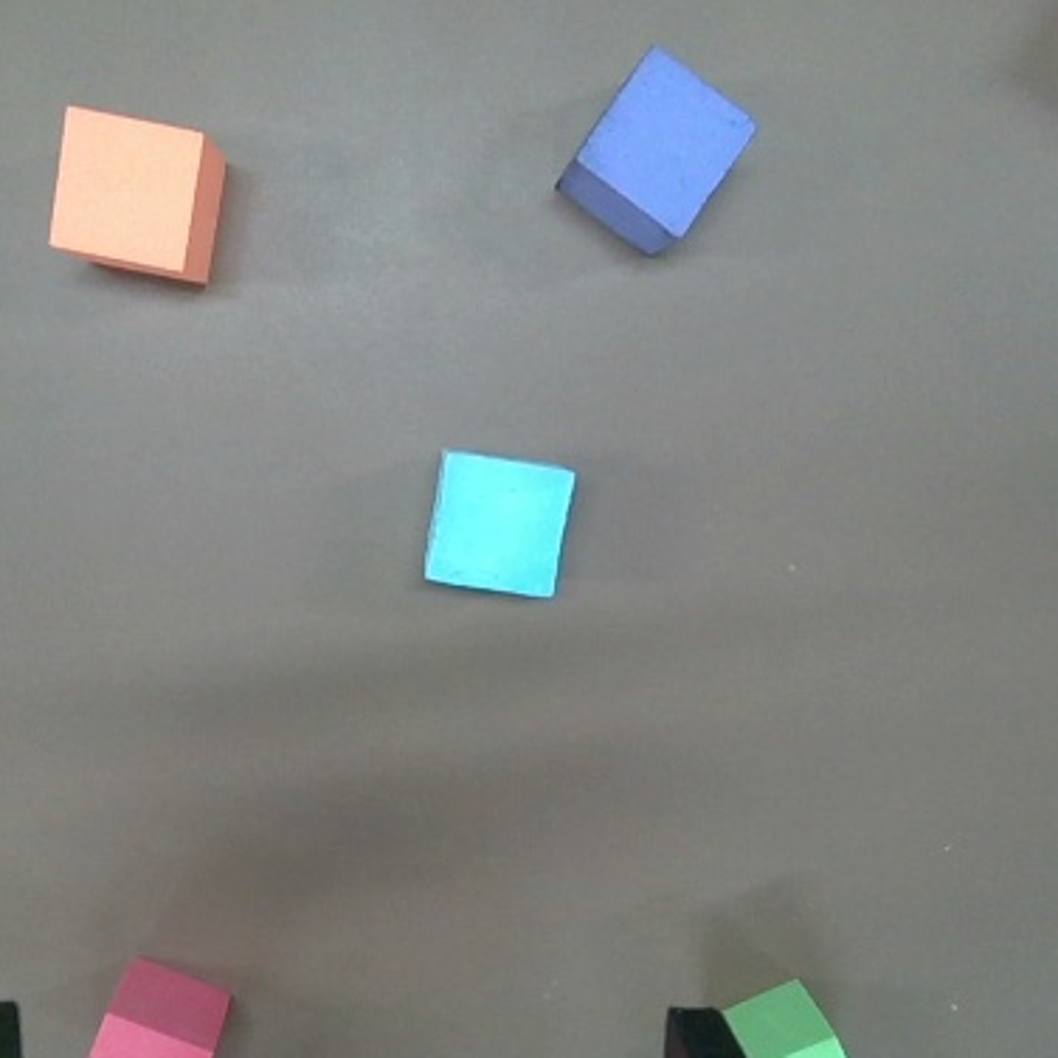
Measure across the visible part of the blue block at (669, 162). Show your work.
Real size ≈ 5.6 cm
Edges: (604, 117), (710, 191)
Apparent size = √((710 - 604)² + (191 - 117)²) = 129 px
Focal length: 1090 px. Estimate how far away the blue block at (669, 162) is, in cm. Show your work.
Depth = focal length · real size / apparent size = 1090 · 5.6 / 129 = 47.3 cm
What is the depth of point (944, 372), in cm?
55.3
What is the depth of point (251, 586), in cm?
56.8
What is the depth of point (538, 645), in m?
0.577
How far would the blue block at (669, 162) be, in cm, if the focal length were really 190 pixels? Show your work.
Depth = focal length · real size / apparent size = 190 · 5.6 / 129 = 8.2 cm
